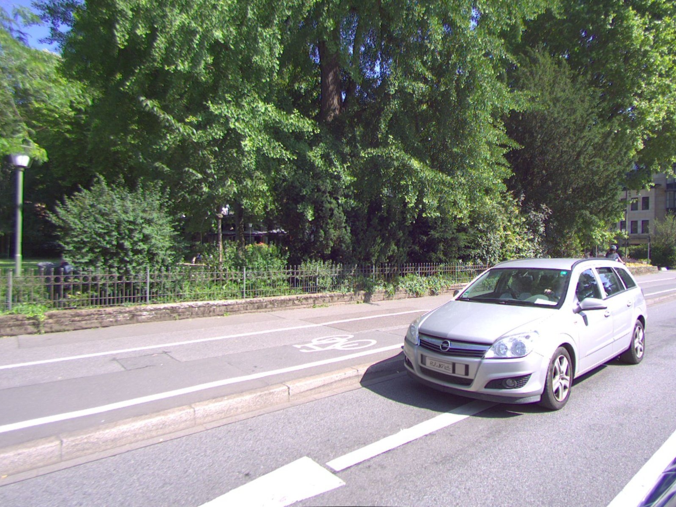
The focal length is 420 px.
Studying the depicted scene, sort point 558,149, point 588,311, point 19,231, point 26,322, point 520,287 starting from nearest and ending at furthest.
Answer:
1. point 588,311
2. point 520,287
3. point 26,322
4. point 19,231
5. point 558,149

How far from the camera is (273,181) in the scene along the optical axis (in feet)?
40.7

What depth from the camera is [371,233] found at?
1195 centimetres

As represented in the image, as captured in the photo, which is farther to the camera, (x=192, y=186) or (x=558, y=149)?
(x=558, y=149)

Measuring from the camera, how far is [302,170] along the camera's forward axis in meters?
12.2

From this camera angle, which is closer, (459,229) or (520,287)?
(520,287)

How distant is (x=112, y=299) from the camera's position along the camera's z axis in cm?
848

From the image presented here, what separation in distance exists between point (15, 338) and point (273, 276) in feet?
16.5

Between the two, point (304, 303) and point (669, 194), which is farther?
point (669, 194)

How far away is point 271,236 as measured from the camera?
12.8m

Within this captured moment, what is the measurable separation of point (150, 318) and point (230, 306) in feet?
5.29

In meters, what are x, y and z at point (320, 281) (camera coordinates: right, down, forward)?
(-0.43, 0.69, 10.68)

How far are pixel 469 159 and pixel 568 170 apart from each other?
841 centimetres

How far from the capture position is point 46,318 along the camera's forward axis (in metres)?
7.03

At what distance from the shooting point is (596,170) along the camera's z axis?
1757 centimetres

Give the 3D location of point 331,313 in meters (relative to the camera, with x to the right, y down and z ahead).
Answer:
(-0.15, 1.28, 9.26)

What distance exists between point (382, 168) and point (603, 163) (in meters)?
11.5

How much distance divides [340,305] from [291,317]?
2160mm

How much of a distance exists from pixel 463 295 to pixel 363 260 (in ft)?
22.2

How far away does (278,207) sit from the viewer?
12.3 meters

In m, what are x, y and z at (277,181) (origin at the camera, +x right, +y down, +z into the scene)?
(-1.64, -1.90, 11.60)

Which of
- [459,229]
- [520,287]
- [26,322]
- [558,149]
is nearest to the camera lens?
[520,287]

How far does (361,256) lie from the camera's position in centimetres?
1208
